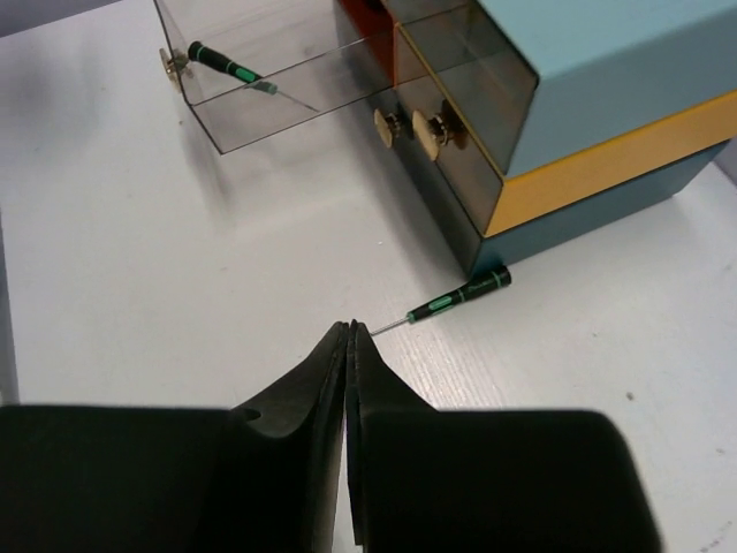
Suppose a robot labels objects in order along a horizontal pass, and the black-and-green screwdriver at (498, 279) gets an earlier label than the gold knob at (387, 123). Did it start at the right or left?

right

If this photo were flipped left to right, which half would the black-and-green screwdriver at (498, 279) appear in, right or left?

left

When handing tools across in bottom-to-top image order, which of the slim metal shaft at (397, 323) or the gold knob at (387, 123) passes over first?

the slim metal shaft

